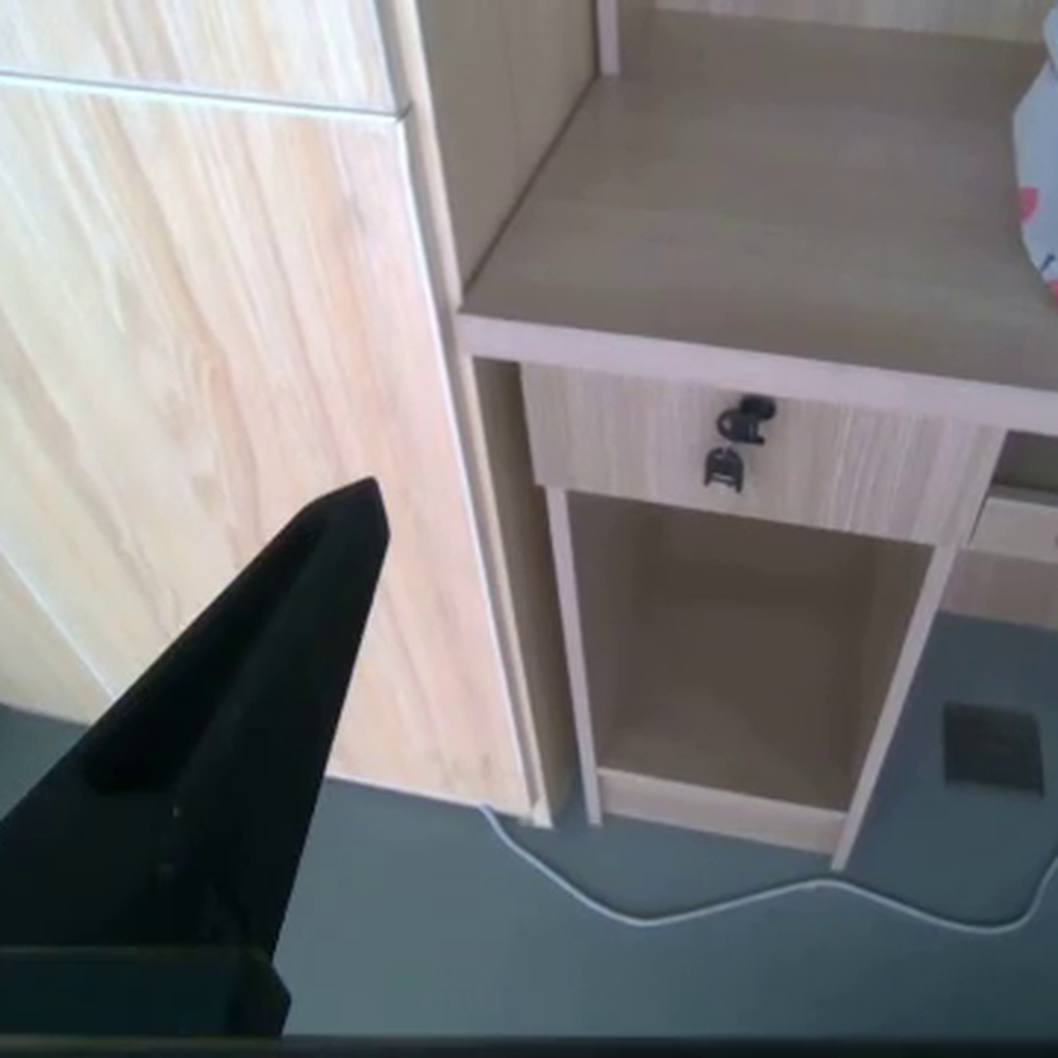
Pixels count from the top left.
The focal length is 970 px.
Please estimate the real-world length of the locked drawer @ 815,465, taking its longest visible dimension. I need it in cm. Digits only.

27.3

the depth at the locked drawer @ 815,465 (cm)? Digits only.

57.6

